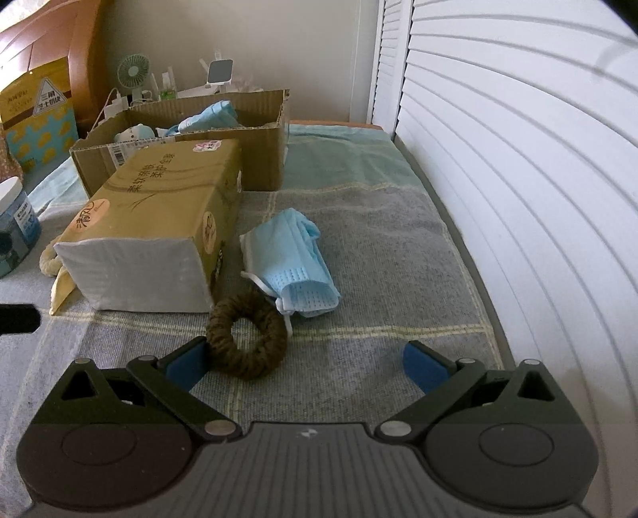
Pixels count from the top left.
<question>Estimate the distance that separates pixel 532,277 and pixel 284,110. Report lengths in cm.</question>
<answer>26.0</answer>
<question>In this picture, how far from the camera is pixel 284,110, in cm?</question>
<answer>26.6</answer>
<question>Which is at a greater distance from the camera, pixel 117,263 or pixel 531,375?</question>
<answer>pixel 117,263</answer>
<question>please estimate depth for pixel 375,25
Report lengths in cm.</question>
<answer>63.7</answer>
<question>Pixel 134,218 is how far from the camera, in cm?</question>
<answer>13.5</answer>
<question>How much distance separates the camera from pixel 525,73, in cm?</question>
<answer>12.2</answer>
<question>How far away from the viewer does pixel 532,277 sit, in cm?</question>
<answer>14.5</answer>
